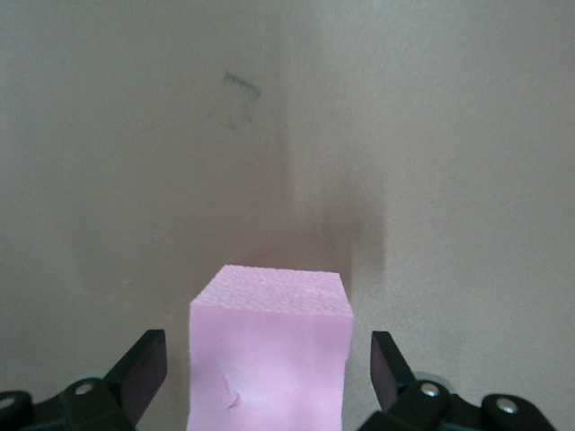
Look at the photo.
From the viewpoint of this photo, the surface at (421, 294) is 7 inches away.
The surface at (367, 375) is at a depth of 7 inches.
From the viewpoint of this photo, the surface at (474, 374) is 7 inches away.
